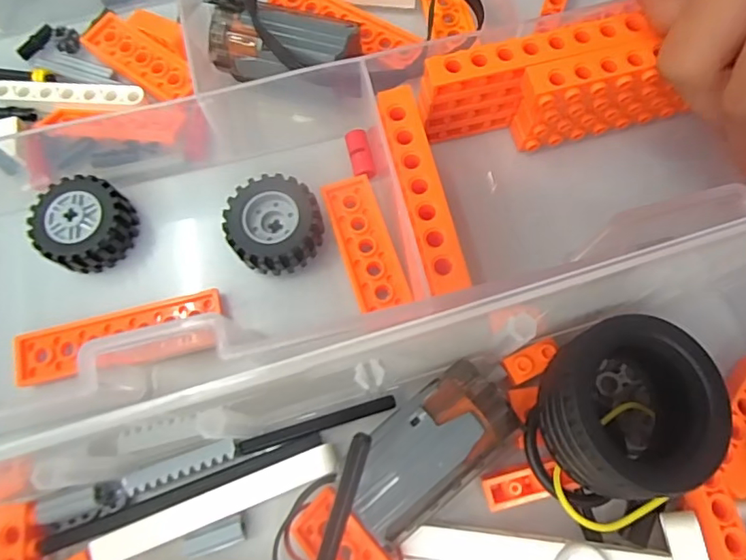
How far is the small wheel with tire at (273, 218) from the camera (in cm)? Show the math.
Edge pixels: (222, 224), (323, 224)
Actual size ≈ 3.3 cm
Size in pixels = 323 − 222 = 101 px
Focal length ≈ 520 px
Depth = focal length × actual size ÷ size in pixels = 520 × 3.3 ÷ 101 = 17.0 cm
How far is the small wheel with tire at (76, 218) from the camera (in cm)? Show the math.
Edge pixels: (26, 223), (139, 223)
Actual size ≈ 3.7 cm
Size in pixels = 139 − 26 = 113 px
Depth = focal length × actual size ÷ size in pixels = 520 × 3.7 ÷ 113 = 17.0 cm
